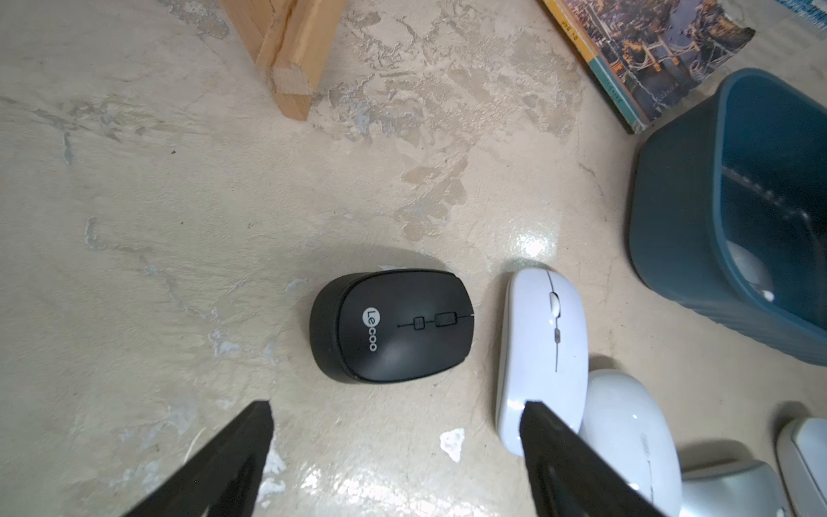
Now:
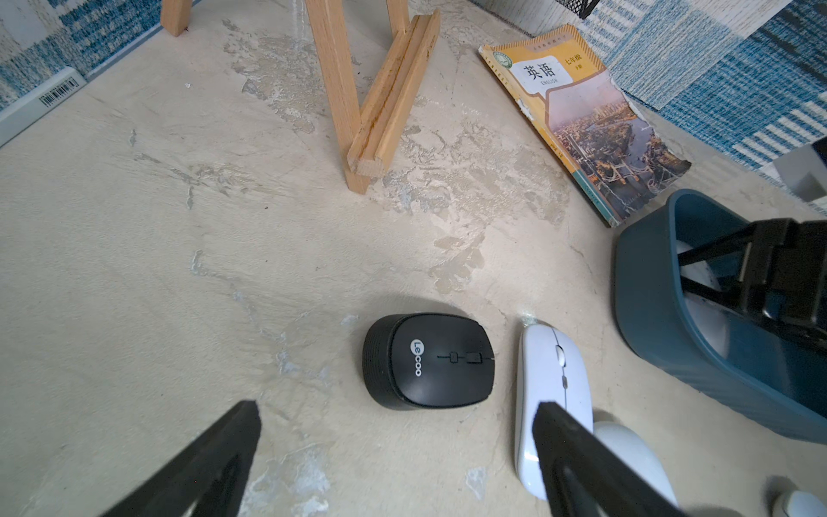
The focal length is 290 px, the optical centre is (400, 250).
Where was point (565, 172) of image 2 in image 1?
[580, 62]
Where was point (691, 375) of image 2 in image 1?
[713, 310]
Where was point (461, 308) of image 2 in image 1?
[435, 256]
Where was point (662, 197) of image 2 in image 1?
[708, 85]
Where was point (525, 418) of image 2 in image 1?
[508, 376]
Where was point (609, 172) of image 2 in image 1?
[639, 56]
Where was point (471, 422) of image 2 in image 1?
[447, 384]
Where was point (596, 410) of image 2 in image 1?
[593, 356]
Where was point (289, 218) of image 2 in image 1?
[205, 163]
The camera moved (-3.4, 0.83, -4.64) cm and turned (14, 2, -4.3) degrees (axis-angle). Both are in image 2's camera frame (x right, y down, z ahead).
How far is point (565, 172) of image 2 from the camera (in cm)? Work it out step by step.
Match in image 1: (580, 62)
Lens distortion: small, but non-square pixels can throw off triangulation
Depth by eye ≈ 33.6 cm
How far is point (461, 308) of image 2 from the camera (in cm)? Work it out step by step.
Match in image 1: (435, 256)
Lens distortion: small
Without the rotation = (435, 256) rotated by (-14, -2, 4.3) degrees = (423, 331)
Parallax in x = 423 − 461 = -38 px
Pixels from centre = 423 − 400 = 23 px
Depth = (focal length × move right − pixels from centre × move ahead) ÷ parallax = (290 × (-3.4) − 23 × (-4.64)) ÷ (-38) = (-986 − (-106.72)) ÷ (-38) = -879.28 ÷ (-38) = 23.1 cm
